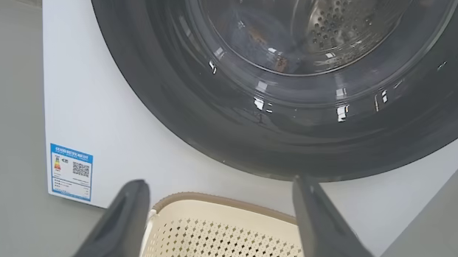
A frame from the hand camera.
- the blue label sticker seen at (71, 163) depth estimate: 21.0 inches
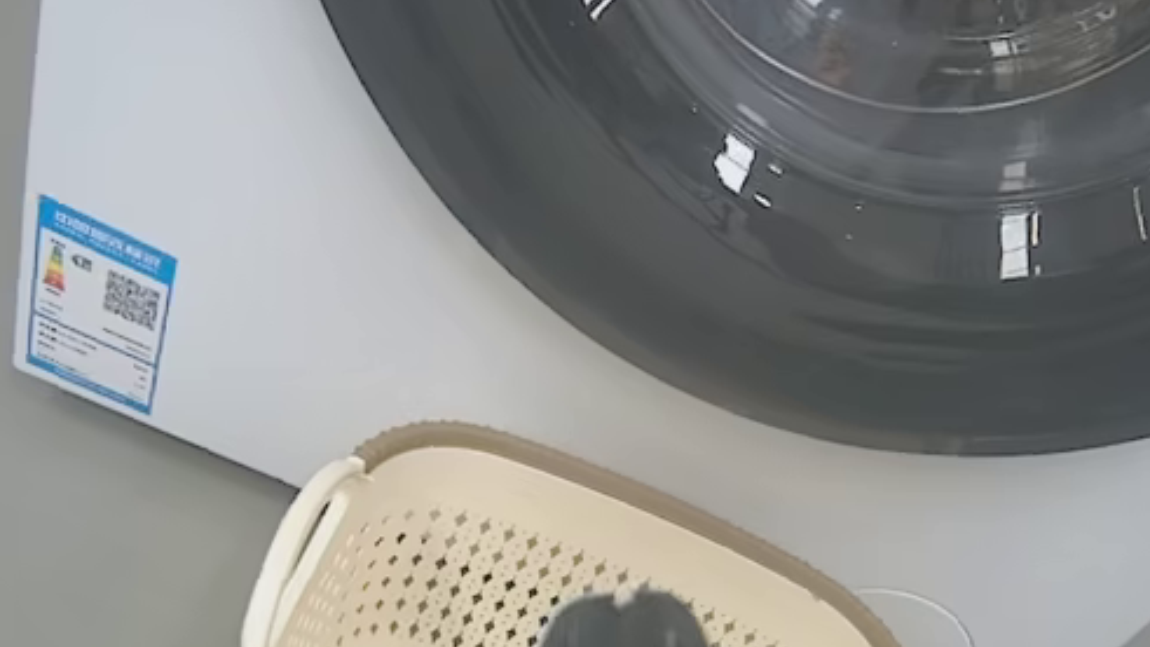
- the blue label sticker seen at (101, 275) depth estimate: 20.4 inches
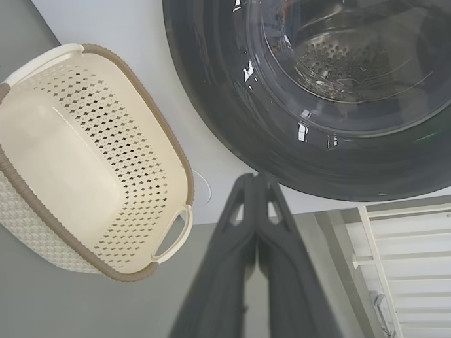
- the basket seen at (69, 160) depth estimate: 18.9 inches
